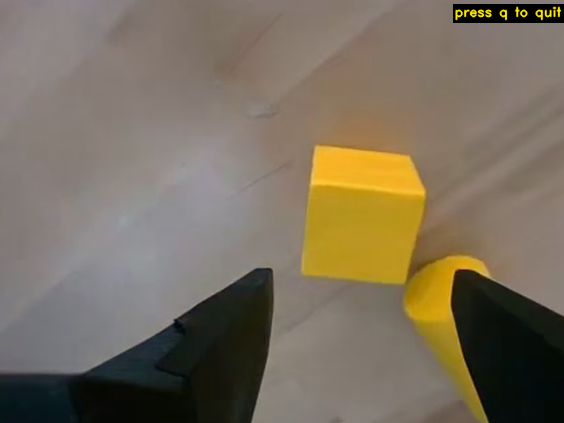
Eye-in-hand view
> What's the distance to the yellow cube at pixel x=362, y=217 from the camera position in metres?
0.115
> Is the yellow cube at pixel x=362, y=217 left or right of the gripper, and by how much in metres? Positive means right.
-0.002
